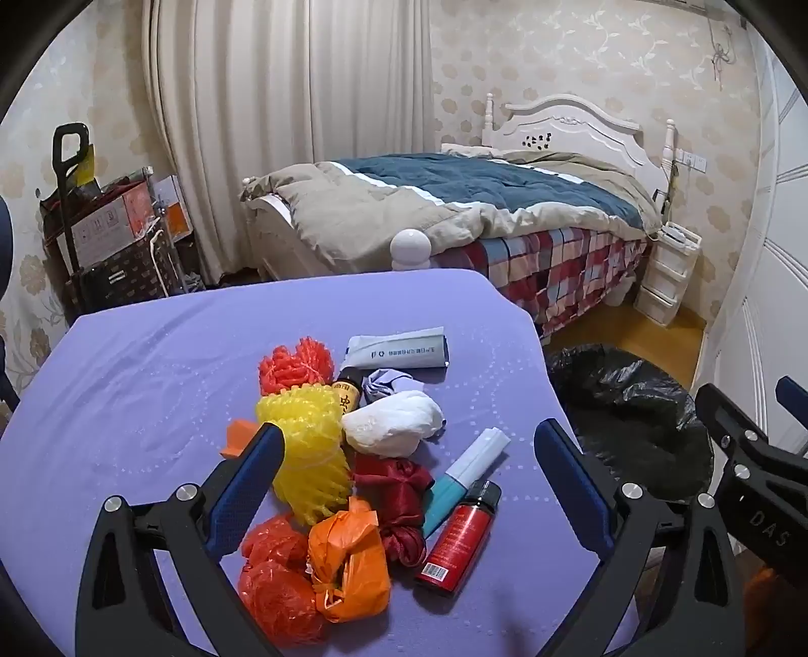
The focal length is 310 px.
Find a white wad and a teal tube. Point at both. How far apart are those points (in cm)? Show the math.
White wad: pixel (391, 422), depth: about 17.3 cm
Teal tube: pixel (466, 470), depth: about 17.8 cm
Difference across the image: about 5.7 cm
Depth difference = 17.8 - 17.3 = 0.5 cm
Distance = sqrt(difference across the image^2 + depth difference^2) = sqrt(5.7^2 + 0.5^2) = 5.7 cm
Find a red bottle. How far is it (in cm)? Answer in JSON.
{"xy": [457, 538], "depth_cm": 13.5}
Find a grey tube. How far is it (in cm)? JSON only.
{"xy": [398, 348], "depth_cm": 25.6}
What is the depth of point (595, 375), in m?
0.399
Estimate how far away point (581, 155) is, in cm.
146.8
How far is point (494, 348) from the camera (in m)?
0.284
